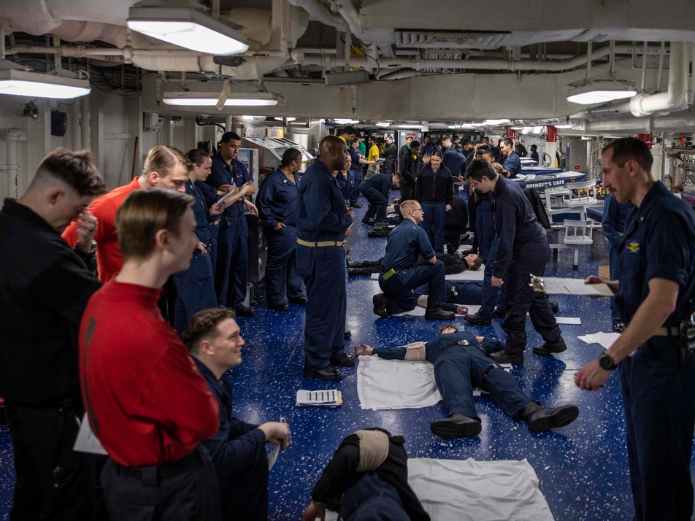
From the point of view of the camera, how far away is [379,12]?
3987 mm

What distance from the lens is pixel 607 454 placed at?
421 centimetres

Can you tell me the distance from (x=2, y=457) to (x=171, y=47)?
10.3 ft

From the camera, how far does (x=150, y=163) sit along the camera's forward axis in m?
4.13

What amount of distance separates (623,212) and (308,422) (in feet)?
12.6

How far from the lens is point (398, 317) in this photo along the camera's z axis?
289 inches

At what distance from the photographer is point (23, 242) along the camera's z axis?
2482mm

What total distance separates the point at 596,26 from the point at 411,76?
5.54 metres

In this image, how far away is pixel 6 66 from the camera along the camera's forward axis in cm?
427

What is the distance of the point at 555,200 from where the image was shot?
1188 centimetres

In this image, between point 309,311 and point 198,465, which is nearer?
point 198,465

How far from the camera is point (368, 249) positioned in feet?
37.6

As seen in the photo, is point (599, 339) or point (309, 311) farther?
point (599, 339)

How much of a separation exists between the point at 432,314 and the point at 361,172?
977 cm

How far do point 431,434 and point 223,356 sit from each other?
2.00m

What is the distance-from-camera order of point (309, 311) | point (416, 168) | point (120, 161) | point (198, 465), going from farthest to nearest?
point (416, 168), point (120, 161), point (309, 311), point (198, 465)

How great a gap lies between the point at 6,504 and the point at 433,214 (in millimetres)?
7636

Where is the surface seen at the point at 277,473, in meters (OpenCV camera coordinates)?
(-0.42, 1.27, 3.95)

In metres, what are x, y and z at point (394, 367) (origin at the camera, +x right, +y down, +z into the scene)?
(0.40, 0.91, 5.64)

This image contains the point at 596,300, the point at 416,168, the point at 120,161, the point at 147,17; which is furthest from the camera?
the point at 416,168

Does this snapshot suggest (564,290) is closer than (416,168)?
Yes

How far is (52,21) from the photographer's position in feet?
13.5

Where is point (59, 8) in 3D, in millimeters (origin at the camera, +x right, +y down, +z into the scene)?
(-1711, -1499, 3949)
